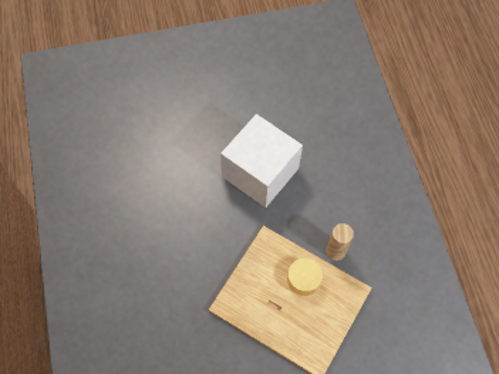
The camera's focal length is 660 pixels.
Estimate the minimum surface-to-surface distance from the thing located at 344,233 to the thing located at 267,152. approximately 11.3cm
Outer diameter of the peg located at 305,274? approximately 5.0cm
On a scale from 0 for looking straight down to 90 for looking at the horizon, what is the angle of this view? approximately 25°
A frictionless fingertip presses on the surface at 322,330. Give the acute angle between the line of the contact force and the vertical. approximately 0°
